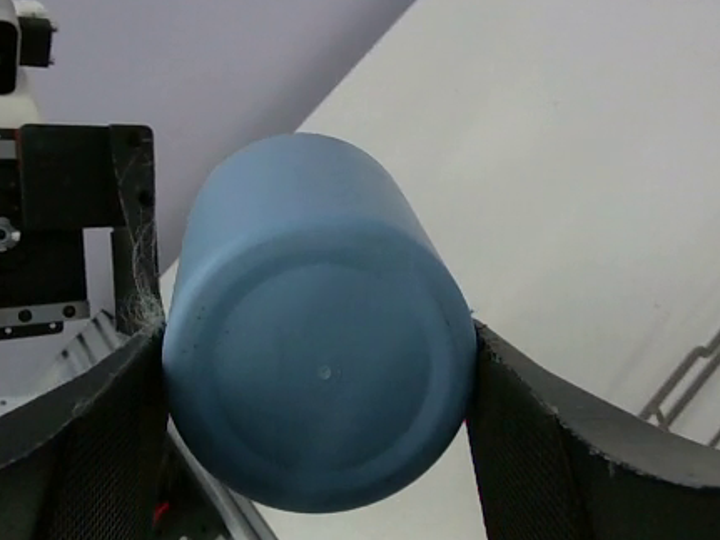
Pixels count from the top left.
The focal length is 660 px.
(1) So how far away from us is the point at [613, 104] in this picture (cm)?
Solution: The point at [613, 104] sits about 64.0 cm away.
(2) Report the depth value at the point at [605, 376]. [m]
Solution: Close to 0.504 m.
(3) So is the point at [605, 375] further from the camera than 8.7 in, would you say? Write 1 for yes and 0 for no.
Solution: 1
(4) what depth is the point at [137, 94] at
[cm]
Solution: The camera is 79.2 cm from the point at [137, 94].
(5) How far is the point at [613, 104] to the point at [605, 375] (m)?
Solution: Close to 0.283 m.
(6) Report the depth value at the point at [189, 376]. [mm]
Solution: Roughly 118 mm from the viewpoint.
